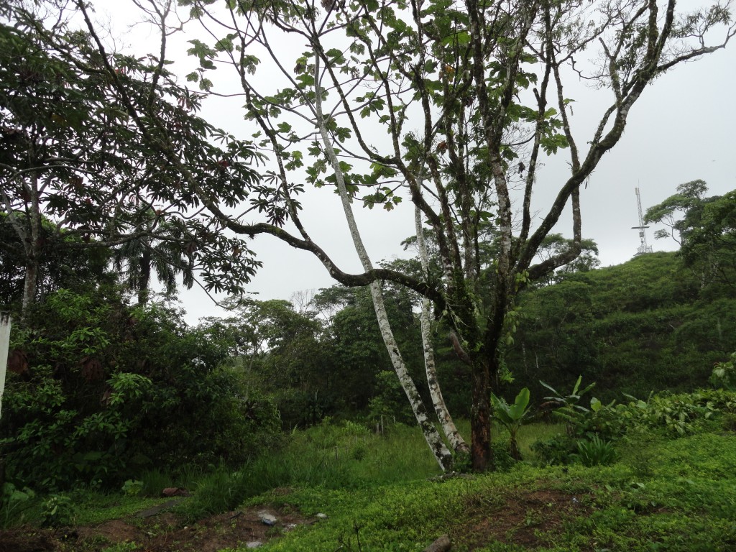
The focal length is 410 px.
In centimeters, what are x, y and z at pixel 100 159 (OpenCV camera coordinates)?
(-376, -163, 577)

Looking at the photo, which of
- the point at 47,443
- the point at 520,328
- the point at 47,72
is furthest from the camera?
the point at 520,328

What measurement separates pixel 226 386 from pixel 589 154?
6.42 m

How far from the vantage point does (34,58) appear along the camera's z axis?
4.23 metres

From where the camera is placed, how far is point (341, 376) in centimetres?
1711

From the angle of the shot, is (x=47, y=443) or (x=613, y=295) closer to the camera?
(x=47, y=443)

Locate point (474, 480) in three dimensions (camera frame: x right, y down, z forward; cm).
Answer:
(93, 177, 357)

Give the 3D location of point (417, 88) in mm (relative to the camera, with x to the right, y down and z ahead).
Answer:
(682, -2556, 5617)

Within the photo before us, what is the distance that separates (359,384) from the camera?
17141 mm

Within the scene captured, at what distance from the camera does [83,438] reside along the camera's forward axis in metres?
5.87

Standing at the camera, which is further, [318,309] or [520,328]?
[318,309]

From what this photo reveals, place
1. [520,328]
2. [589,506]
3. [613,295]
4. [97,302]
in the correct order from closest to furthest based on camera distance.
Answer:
[589,506] → [97,302] → [520,328] → [613,295]

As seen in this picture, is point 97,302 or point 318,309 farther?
point 318,309

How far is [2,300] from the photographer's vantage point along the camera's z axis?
8484mm

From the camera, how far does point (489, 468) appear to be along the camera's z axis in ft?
13.4

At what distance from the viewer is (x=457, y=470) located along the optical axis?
14.2 ft

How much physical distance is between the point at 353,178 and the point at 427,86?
1.67 m

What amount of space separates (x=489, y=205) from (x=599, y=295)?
20.5 m

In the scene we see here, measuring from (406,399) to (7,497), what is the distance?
41.3 ft

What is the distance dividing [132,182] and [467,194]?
472 centimetres

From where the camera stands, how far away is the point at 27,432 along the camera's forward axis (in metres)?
5.25

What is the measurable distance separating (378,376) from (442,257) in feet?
33.9

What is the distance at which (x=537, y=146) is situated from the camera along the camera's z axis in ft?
16.4
